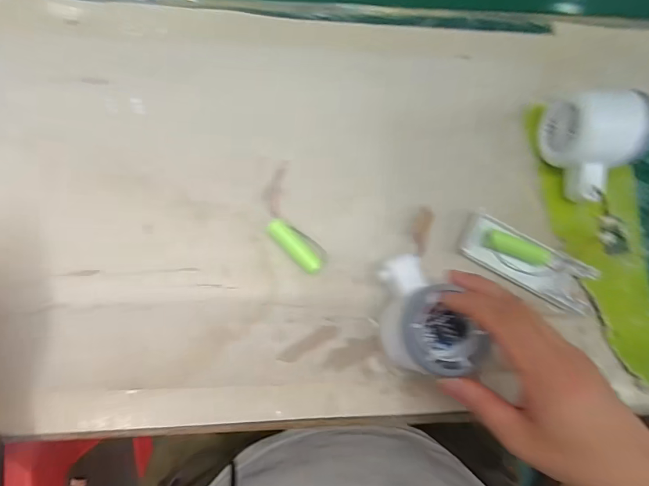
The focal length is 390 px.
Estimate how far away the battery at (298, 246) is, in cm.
29.2
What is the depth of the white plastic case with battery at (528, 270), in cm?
30.6
